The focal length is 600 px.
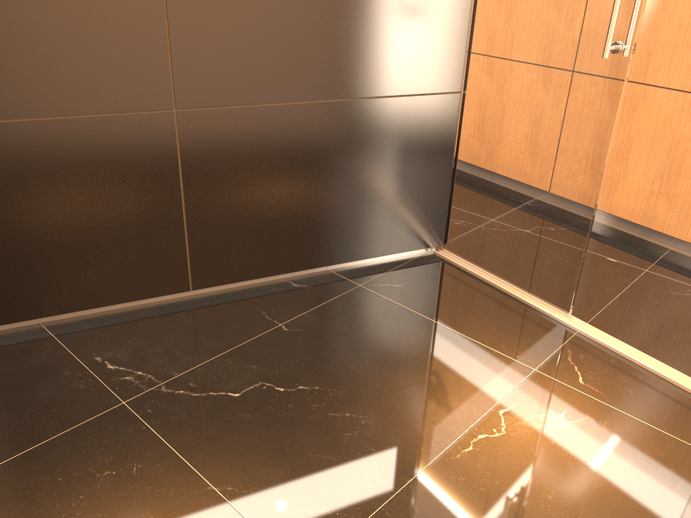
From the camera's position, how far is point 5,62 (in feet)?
7.21

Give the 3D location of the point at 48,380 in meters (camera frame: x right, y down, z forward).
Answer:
(-1.17, 0.48, 2.36)

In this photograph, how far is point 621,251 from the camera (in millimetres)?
3644

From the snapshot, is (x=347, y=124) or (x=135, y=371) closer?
(x=135, y=371)

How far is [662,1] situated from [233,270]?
2791 millimetres

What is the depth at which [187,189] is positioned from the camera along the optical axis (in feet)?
8.84

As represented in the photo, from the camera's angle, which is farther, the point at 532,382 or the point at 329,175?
the point at 329,175

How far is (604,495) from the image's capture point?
76.6 inches

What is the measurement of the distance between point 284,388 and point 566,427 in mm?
1080

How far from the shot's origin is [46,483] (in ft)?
6.25

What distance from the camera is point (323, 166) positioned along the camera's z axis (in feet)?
9.66

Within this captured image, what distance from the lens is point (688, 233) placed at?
11.6ft

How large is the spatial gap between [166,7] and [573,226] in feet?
6.49

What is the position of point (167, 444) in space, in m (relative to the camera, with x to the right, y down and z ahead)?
(-0.62, 0.64, 2.07)

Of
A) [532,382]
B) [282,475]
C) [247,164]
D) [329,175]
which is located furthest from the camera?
[329,175]

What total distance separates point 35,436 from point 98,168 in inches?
42.4

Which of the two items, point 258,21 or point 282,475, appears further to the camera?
point 258,21

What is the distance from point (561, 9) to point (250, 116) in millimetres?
1411

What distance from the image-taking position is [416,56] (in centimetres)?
291

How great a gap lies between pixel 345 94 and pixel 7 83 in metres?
1.40

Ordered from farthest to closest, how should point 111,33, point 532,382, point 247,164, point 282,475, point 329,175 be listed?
point 329,175, point 247,164, point 532,382, point 111,33, point 282,475

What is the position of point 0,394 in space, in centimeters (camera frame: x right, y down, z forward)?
(-131, 52, 227)

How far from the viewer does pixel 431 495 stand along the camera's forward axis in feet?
6.30
